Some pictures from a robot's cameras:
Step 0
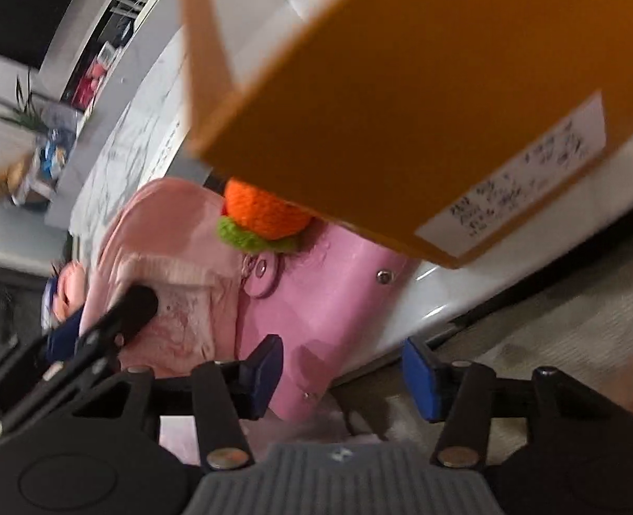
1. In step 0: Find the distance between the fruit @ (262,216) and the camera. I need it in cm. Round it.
~17 cm
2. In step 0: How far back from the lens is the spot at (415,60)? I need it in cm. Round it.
~6 cm
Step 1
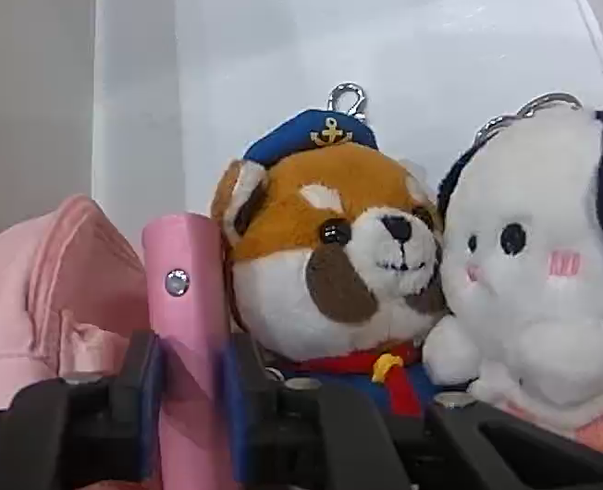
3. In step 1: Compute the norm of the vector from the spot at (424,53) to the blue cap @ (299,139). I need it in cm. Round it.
~8 cm
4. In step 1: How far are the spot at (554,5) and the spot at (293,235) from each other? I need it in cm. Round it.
~14 cm
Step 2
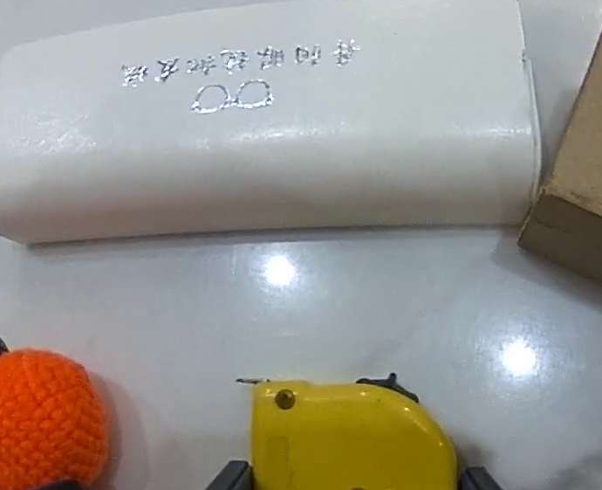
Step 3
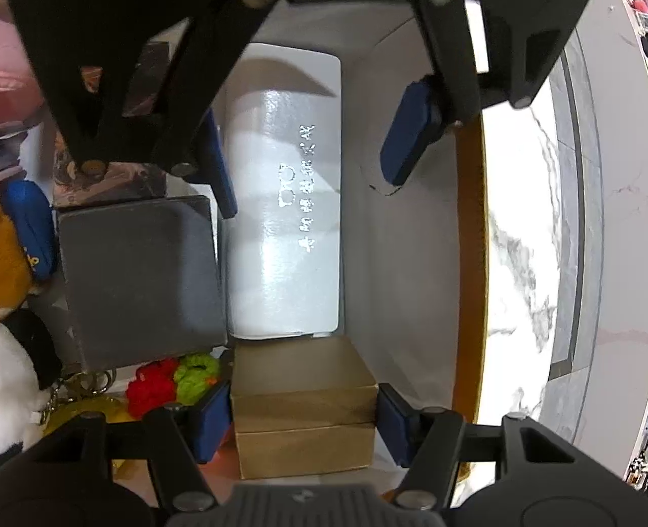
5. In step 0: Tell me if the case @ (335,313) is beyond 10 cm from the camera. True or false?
true
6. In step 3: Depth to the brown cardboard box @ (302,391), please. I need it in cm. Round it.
~12 cm
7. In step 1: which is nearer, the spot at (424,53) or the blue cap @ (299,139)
the blue cap @ (299,139)
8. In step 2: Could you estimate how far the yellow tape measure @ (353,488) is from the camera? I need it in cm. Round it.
~12 cm
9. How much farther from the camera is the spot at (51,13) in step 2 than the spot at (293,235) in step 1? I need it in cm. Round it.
5 cm
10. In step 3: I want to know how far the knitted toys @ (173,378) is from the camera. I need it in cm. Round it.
~16 cm
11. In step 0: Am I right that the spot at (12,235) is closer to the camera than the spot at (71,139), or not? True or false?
false
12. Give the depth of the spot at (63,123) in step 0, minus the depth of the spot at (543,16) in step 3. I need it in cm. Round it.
181 cm
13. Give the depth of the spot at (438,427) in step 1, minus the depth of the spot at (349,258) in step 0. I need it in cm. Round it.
-8 cm
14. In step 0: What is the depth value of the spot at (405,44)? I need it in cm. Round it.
~6 cm
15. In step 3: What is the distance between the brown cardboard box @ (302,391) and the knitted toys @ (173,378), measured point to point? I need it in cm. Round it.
~7 cm
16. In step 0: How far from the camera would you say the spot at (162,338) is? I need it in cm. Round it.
~20 cm
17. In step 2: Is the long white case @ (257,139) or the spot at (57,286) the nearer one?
the long white case @ (257,139)
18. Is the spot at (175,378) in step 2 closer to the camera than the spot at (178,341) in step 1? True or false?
false
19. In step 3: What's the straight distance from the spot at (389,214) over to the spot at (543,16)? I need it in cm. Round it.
~11 cm
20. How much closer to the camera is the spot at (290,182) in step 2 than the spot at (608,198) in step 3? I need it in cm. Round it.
101 cm
